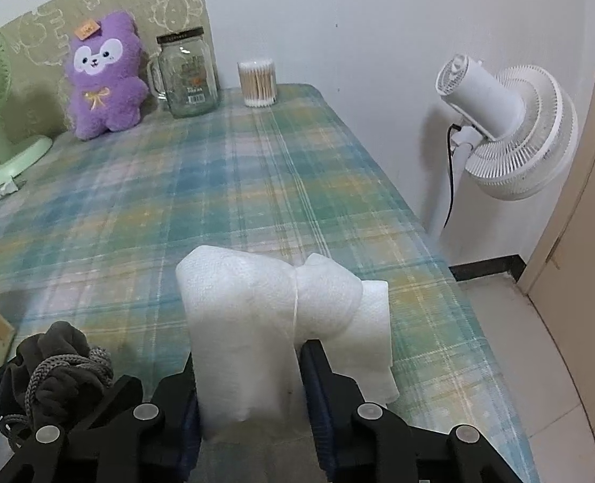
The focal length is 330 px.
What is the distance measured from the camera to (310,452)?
137 millimetres

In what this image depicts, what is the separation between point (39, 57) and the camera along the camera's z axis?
0.414m

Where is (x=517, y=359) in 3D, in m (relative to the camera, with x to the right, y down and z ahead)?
(0.780, 0.380, 0.900)

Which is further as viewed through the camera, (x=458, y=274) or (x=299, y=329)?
(x=458, y=274)

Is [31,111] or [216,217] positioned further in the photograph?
[31,111]

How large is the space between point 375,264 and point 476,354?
3.73 inches

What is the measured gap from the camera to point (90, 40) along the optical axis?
397 mm

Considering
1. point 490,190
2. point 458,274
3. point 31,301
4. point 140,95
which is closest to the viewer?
point 31,301

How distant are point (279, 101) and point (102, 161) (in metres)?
0.288

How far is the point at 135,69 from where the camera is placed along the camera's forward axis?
0.449m

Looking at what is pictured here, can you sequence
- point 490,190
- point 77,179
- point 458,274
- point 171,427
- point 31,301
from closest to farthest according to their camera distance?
point 171,427 < point 31,301 < point 77,179 < point 490,190 < point 458,274

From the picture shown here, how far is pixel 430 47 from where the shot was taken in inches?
22.31

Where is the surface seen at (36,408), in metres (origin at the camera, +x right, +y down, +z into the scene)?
(-0.093, 0.060, 0.079)

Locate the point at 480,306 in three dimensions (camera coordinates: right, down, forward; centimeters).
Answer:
(68.8, 22.5, 107.2)

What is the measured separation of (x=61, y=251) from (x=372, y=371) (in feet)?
0.932

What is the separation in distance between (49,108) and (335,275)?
68.8cm

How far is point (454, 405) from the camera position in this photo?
150 mm

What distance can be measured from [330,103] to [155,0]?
0.396 metres

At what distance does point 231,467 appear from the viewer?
0.130 meters

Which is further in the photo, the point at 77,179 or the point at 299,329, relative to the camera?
the point at 77,179

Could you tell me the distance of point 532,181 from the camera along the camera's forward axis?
1.482ft

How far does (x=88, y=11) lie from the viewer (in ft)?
1.295

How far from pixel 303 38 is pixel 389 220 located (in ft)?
1.477
